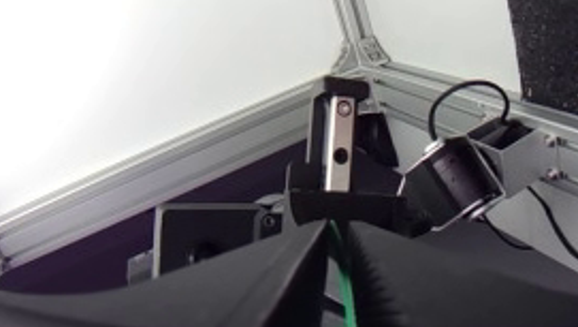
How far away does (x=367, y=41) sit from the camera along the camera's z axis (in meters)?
0.77

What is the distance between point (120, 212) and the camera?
72.7cm

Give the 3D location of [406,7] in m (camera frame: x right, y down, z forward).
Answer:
(0.163, -0.218, 0.642)

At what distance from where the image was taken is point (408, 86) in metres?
0.67

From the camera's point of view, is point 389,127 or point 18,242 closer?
point 18,242

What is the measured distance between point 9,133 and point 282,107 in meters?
0.44

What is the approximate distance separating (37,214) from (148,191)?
18.6cm

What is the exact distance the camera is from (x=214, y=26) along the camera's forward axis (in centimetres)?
73.1

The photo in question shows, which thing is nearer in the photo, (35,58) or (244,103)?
(35,58)

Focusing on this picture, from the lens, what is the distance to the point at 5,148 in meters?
0.68

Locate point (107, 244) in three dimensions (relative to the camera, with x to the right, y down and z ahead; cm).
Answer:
(-112.5, 51.9, 284.2)

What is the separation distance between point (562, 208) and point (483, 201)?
17.3 cm

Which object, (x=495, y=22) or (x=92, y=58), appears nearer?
(x=495, y=22)

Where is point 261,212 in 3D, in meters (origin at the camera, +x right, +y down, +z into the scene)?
(-0.012, 0.022, 0.214)

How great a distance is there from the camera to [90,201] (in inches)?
27.83

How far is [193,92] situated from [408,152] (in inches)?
14.85

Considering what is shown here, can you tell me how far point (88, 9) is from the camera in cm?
65.8

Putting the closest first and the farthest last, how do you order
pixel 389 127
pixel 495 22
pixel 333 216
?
pixel 333 216, pixel 495 22, pixel 389 127

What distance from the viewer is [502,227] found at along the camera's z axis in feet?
2.16

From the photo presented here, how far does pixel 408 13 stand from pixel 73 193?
1.852 feet

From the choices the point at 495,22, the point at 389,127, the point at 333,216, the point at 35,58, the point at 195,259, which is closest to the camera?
the point at 333,216

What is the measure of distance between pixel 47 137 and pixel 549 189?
71.2cm

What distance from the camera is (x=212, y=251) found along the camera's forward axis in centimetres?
21.1
